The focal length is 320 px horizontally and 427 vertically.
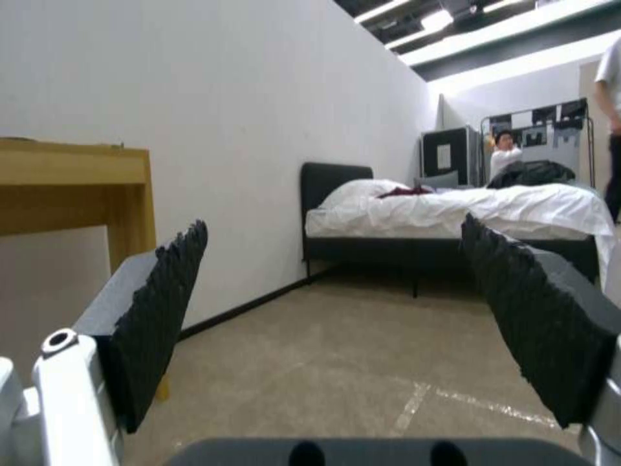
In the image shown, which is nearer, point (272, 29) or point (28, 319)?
point (28, 319)

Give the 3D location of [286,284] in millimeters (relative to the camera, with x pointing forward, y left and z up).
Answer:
(2618, 201, -329)

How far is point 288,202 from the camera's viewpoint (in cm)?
265.9

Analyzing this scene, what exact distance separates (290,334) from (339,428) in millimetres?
795

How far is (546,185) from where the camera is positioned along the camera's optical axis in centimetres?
196.2

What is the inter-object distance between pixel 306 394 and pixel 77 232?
3.872 feet

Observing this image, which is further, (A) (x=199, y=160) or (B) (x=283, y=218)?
(B) (x=283, y=218)

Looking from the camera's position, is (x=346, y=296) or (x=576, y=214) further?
(x=346, y=296)

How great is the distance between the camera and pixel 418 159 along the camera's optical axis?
5.588 m

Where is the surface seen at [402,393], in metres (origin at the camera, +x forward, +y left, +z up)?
(1.208, -0.348, -0.466)

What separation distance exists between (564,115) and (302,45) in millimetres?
4396

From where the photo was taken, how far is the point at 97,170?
45.38 inches

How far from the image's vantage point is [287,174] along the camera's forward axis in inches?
103.88

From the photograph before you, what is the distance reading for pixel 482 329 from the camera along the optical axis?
1682mm

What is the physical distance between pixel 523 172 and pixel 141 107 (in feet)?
8.127

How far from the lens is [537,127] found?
4.998 metres

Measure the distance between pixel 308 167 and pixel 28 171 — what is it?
2037 millimetres

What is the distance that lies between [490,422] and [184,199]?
1.685 metres

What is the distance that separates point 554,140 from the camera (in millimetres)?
4856

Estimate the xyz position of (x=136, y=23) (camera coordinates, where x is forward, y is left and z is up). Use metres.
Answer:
(1.638, 0.910, 0.808)

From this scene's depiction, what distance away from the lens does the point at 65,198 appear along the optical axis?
133.3 centimetres

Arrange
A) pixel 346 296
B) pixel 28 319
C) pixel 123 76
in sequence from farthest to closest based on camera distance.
pixel 346 296 → pixel 123 76 → pixel 28 319

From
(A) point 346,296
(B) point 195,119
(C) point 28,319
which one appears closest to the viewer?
(C) point 28,319
